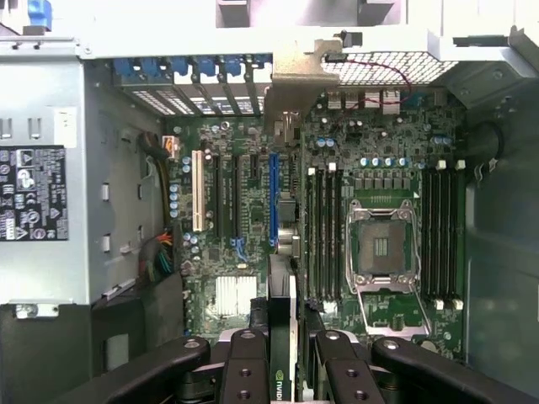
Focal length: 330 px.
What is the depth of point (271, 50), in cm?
20.8
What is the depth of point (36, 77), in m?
0.218
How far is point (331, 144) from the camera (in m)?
0.349
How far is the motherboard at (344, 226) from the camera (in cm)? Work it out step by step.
Actual size ≈ 30.9 cm
Endpoints: (179, 228), (463, 226)
Size in the image = √((463 − 179)² + (228 − 226)²) = 284 px
Distance = focal length × actual size / size in the image = 330 × 30.9 / 284 = 35.9 cm
